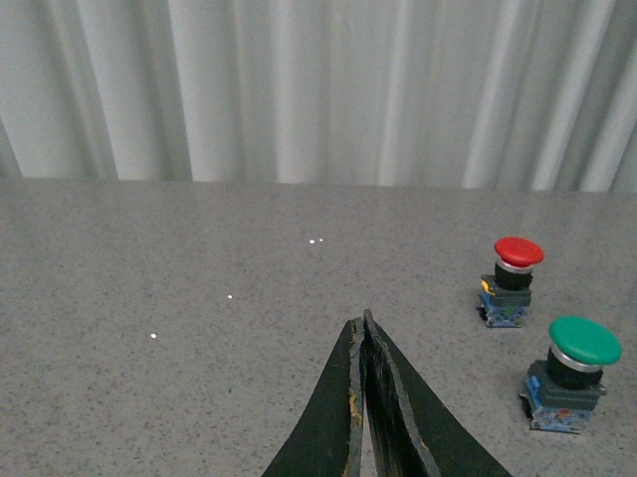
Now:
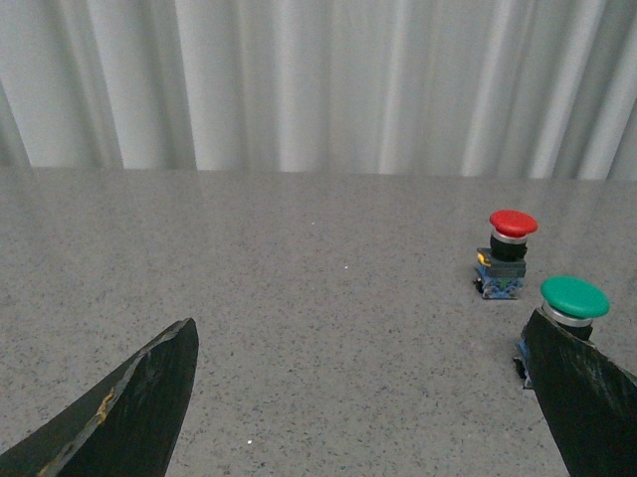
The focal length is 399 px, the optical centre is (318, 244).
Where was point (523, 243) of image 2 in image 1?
[528, 273]
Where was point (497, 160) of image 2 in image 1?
[498, 171]
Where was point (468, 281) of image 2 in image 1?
[471, 307]
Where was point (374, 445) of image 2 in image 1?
out of view
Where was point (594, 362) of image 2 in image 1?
on the gripper
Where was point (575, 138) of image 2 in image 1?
[578, 150]
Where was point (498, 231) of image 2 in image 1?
[503, 260]
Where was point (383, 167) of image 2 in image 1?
[383, 178]
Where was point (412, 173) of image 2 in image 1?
[412, 184]
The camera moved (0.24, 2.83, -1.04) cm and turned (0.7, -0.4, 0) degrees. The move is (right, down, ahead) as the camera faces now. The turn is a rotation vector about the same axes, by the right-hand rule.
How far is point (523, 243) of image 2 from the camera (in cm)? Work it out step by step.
In image 1: (528, 273)
Lens distortion: small
Corrected for the turn = (528, 273) rotated by (-0.7, 0.4, 0) degrees = (532, 278)
Parallax in y = 278 - 243 = 35 px
Pixels from centre = 278 - 244 = 34 px
Depth = (focal length · move down - pixels from centre · move ahead) / parallax = (399 · 2.83 - 34 · (-1.04)) / 35 = (1129.17 - (-35.36)) / 35 = 1164.53 / 35 = 33.3 cm
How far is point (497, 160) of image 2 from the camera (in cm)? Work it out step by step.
In image 1: (498, 171)
Lens distortion: small
Corrected for the turn = (498, 171) rotated by (-0.7, 0.4, 0) degrees = (501, 176)
Parallax in y = 176 - 160 = 16 px
Pixels from centre = 176 - 244 = -68 px
Depth = (focal length · move down - pixels from centre · move ahead) / parallax = (399 · 2.83 - (-68) · (-1.04)) / 16 = (1129.17 - 70.72) / 16 = 1058.45 / 16 = 66.2 cm
